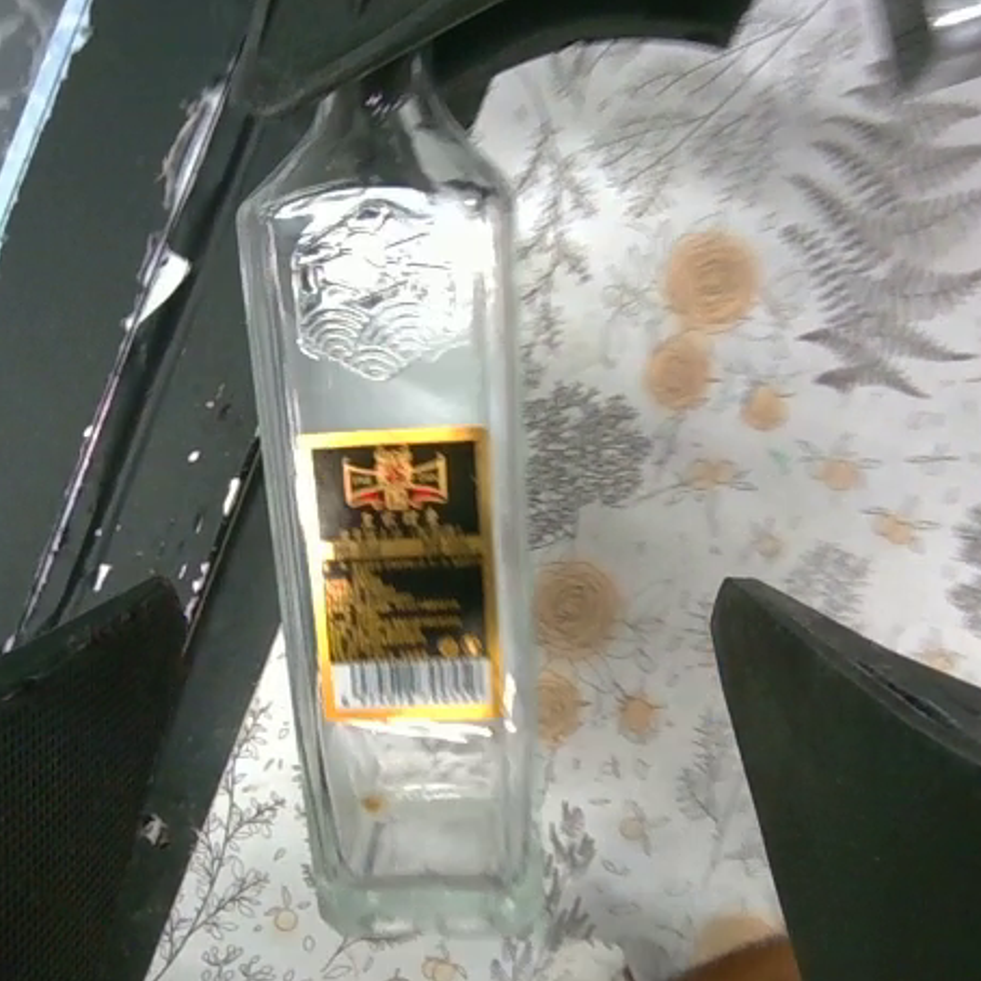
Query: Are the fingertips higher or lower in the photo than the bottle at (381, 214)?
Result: In the photo, the fingertips appear lower than the bottle at (381, 214).
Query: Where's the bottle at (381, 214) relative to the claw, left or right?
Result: That's left.
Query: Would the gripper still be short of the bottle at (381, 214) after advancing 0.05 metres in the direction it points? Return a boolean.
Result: true
